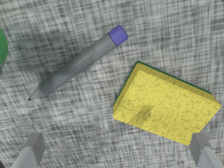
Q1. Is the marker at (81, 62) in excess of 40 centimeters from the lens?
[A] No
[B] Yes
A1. [A] No

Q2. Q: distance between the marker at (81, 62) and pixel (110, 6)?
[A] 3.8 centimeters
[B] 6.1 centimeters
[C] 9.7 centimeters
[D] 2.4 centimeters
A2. [B] 6.1 centimeters

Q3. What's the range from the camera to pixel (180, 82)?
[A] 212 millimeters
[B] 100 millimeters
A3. [A] 212 millimeters

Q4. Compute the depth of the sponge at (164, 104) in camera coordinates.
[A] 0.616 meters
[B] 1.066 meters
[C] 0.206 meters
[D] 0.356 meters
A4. [C] 0.206 meters

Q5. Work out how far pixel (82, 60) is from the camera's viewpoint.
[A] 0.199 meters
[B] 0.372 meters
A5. [A] 0.199 meters

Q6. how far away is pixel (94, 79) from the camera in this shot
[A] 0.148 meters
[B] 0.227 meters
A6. [B] 0.227 meters

